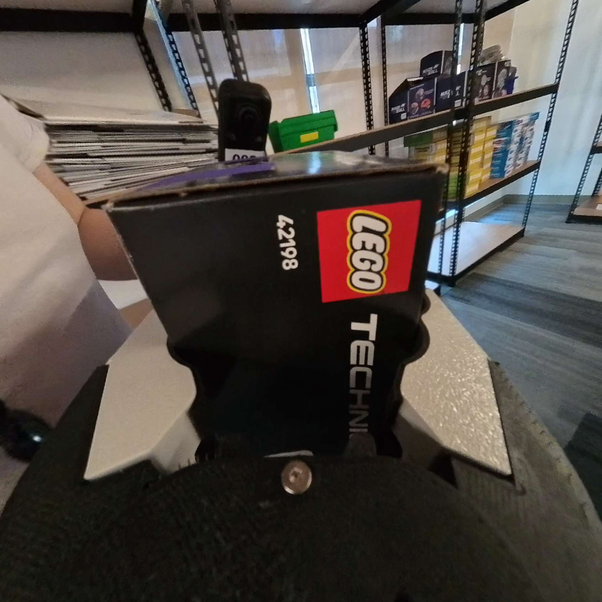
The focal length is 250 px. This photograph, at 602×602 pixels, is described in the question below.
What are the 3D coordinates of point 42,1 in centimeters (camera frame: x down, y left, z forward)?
(-98.6, 85.2, 83.2)

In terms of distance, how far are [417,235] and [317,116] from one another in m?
1.20

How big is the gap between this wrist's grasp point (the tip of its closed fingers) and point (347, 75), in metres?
2.08

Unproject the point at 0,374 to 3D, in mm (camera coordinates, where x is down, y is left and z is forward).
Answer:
(46, 190, 160)

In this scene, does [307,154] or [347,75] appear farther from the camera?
[347,75]

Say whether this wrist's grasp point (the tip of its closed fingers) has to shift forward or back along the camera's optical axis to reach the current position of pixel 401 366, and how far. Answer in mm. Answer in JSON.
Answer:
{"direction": "back", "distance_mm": 74}

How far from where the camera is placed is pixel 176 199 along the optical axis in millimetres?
62

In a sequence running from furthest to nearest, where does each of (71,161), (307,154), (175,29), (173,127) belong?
(175,29), (173,127), (71,161), (307,154)

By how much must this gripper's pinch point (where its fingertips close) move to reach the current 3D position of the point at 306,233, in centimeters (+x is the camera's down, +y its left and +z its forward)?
(-0.5, -0.3, -8.7)

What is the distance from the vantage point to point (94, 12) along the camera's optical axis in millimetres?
944

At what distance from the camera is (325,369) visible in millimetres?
93

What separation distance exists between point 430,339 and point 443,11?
2.83 meters

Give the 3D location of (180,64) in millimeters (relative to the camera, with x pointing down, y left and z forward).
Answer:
(-1075, 548, 1146)

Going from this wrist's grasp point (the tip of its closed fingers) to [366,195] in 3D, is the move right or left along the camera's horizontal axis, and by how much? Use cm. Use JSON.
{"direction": "right", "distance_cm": 1.8}

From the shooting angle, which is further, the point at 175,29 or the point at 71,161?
the point at 175,29

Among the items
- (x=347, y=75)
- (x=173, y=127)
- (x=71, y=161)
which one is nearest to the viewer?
(x=71, y=161)

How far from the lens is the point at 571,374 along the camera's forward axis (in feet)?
3.98

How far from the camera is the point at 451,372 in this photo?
77 mm

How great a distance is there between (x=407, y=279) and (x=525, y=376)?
1644 mm

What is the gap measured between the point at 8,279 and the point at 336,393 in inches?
7.99

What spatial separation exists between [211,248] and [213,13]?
166.1 centimetres

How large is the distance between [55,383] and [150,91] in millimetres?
1473

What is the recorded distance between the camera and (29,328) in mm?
155

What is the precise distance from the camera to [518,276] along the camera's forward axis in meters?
1.96

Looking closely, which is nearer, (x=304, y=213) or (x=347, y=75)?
(x=304, y=213)

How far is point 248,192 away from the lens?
2.40 inches

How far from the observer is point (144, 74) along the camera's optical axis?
111.2 cm
